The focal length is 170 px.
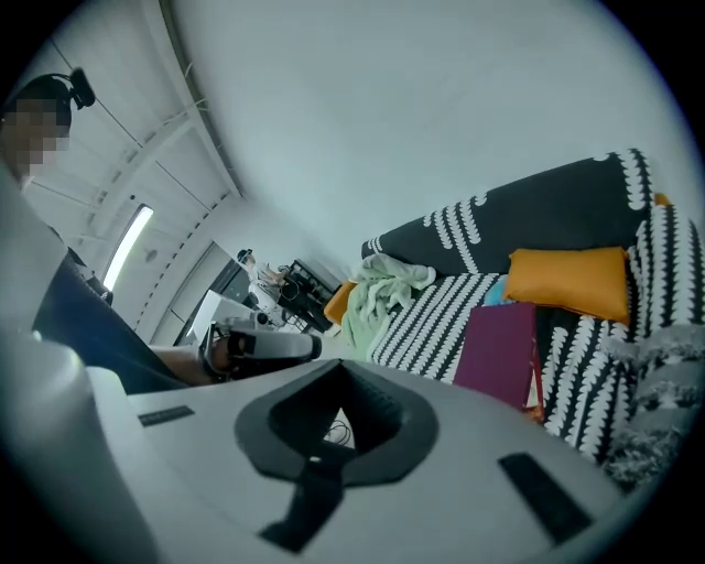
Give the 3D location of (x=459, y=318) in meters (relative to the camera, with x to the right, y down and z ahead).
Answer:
(0.425, 0.130, 0.533)

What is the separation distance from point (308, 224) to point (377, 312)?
57.64 inches

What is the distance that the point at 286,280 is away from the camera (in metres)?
2.25

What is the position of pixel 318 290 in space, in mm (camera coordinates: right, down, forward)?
(-428, 110, 2764)

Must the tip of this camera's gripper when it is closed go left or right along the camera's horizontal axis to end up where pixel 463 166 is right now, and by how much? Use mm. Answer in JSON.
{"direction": "right", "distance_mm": 404}

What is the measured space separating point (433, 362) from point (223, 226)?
3.65m

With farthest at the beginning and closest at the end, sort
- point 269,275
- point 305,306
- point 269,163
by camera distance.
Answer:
point 305,306 → point 269,275 → point 269,163

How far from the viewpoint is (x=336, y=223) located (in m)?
1.44

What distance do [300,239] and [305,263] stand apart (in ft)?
1.54

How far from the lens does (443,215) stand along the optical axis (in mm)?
595

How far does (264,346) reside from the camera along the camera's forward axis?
5.89 inches

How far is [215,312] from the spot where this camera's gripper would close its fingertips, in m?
0.18

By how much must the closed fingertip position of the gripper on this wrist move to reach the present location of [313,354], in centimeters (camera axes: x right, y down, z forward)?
(-2.2, 1.3, 4.2)

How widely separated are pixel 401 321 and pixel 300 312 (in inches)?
73.21

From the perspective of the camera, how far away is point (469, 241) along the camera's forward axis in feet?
1.78

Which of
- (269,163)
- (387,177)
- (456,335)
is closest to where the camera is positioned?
(456,335)

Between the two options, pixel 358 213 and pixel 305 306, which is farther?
pixel 305 306

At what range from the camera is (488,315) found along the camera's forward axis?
326mm

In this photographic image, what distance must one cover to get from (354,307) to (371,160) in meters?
0.83

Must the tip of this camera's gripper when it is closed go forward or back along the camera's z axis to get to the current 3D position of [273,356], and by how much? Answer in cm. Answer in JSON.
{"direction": "forward", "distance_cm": 3.9}

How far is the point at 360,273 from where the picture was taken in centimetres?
106.2

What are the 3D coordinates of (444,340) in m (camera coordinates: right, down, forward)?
(0.360, 0.206, 0.528)

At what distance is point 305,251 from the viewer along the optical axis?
3.08 metres

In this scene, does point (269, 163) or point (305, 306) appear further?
point (305, 306)

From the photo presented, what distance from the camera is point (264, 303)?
6.756ft

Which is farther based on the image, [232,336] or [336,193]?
[336,193]

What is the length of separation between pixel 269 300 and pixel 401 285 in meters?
1.77
